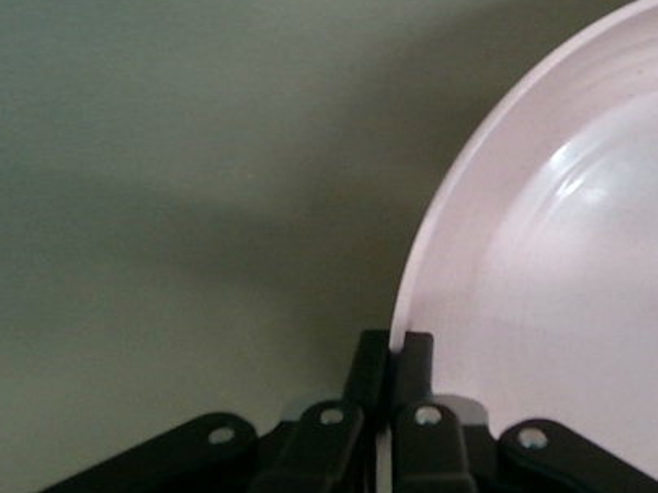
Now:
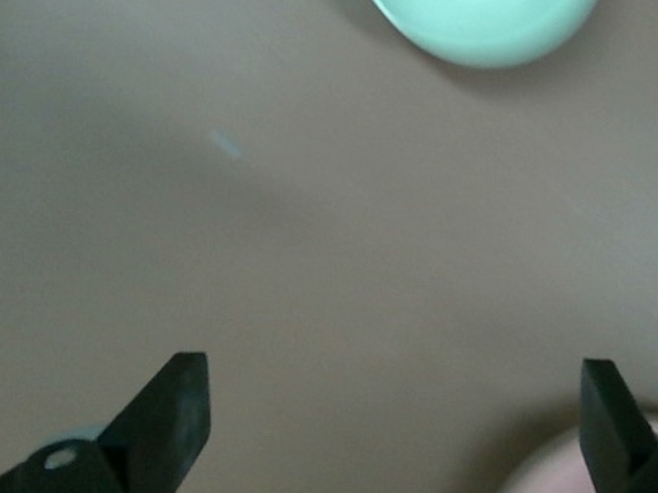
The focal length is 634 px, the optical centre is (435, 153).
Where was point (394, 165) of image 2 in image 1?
out of view
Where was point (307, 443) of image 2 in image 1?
[158, 165]
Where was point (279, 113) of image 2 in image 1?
out of view
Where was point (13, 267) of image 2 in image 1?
out of view
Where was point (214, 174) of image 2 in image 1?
out of view
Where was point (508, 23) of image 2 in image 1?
out of view
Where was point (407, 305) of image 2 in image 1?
out of view
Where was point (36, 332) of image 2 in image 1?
out of view
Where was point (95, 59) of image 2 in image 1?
out of view
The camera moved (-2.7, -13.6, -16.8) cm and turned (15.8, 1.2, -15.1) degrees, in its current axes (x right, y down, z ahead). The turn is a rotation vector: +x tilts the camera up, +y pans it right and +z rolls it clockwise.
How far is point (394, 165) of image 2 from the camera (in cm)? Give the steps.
Match in image 1: out of view, so can't triangulate
Estimated depth ≈ 38.0 cm
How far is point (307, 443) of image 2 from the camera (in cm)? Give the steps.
Match in image 1: (158, 165)
Lens distortion: small
Without the rotation = (158, 165) rotated by (-15.8, -1.2, 15.1) degrees = (117, 265)
Disparity in x = 117 - 307 = -190 px
Pixels from centre = 117 - 435 = -318 px
Depth = (focal length · move right - pixels from centre · move ahead) / disparity = (634 · (-2.7) - (-318) · (-16.8)) / (-190) = (-1711.8 - 5342.4) / (-190) = -7054.2 / (-190) = 37.1 cm
